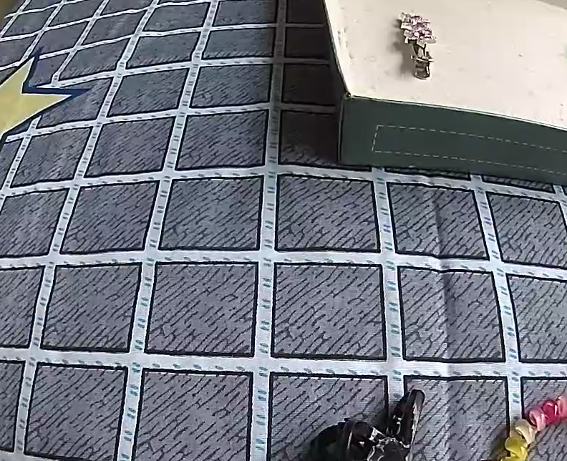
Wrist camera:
How far from pixel (27, 127) is pixel (218, 377) (millimetres)? Leave out the unit.
=> 175
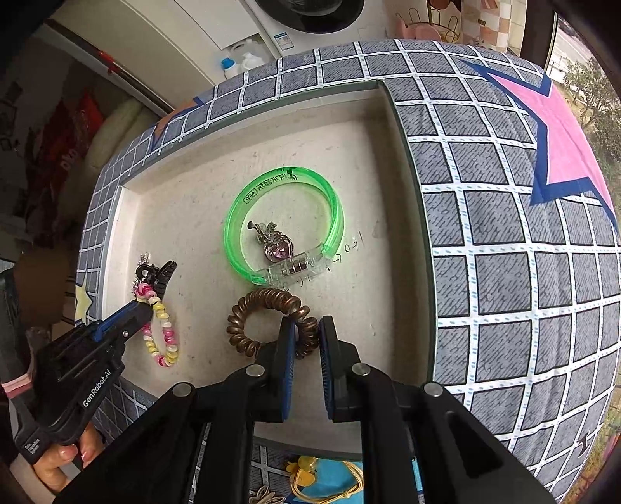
How far from pixel (407, 154) is pixel (418, 412) (millimetres)? Leave out the unit.
=> 112
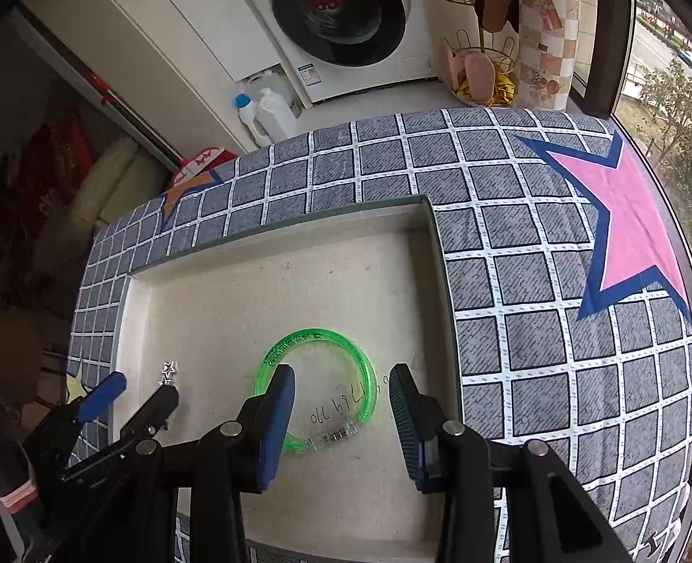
How far from pixel (129, 185) is pixel (389, 179) (millimetres)? Leave out the unit.
=> 1190
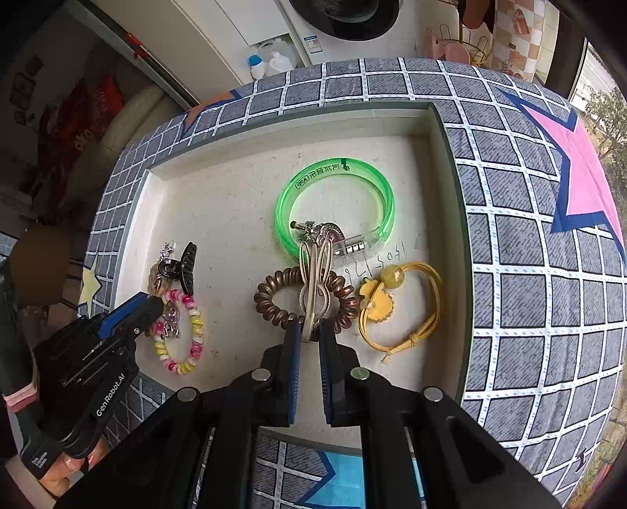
How far from pixel (390, 332) is pixel (155, 209) (millimetres)? Leave out the unit.
=> 266
